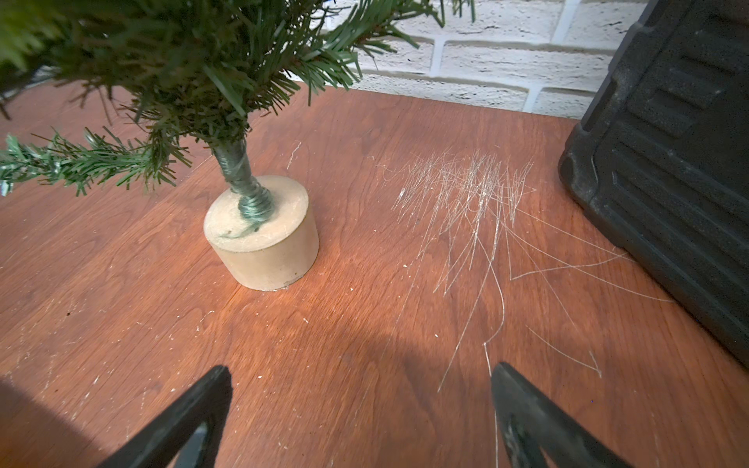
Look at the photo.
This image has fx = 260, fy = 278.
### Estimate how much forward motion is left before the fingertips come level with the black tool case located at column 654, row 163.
The black tool case located at column 654, row 163 is 10.9 cm ahead.

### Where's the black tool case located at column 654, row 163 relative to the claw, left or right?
The answer is right.

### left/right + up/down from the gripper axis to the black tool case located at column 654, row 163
In the tool frame, pointing the fingers straight at the black tool case located at column 654, row 163 calls for a shift of 18.8 cm right and 4.8 cm up.

